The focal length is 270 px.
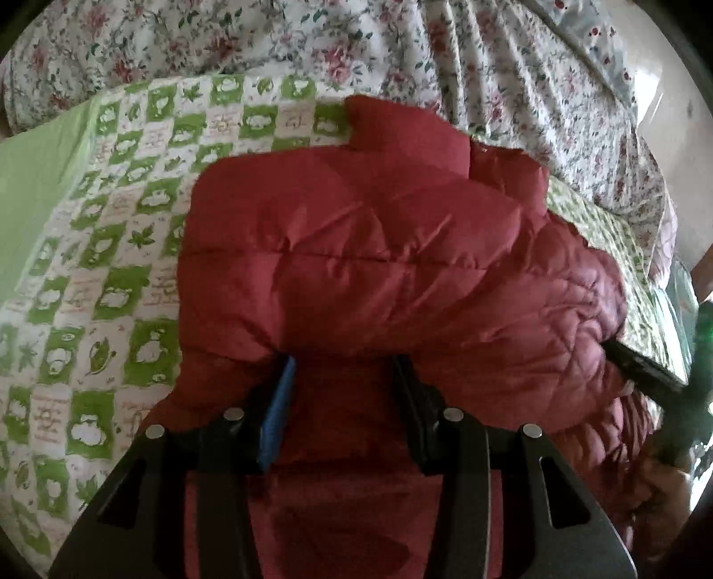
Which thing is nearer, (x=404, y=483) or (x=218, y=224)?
(x=404, y=483)

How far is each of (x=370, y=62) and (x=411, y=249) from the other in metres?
0.283

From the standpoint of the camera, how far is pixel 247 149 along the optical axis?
241 millimetres

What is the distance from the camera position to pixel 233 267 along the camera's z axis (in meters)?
0.105

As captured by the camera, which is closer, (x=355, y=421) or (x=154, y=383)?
(x=355, y=421)

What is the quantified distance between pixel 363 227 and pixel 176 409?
11.2cm

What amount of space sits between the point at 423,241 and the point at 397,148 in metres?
0.145

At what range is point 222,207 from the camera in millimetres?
115

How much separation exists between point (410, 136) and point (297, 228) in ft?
0.579

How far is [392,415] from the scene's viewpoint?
101 millimetres

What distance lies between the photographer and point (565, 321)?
0.399 ft

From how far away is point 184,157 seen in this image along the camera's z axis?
220mm

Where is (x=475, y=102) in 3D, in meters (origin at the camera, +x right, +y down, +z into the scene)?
(0.184, -0.265, 0.284)

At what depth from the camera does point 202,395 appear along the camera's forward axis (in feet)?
0.310

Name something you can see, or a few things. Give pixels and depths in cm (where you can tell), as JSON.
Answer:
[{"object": "green-and-white checked quilt", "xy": [112, 285], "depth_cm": 14.7}, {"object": "plain green sheet", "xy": [31, 187]}, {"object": "dark red quilted puffer jacket", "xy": [357, 267], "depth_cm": 11.1}]

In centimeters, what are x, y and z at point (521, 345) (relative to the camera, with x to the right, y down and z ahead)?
(8.9, 2.7, 11.5)

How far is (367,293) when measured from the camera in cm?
11.0

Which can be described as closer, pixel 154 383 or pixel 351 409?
pixel 351 409
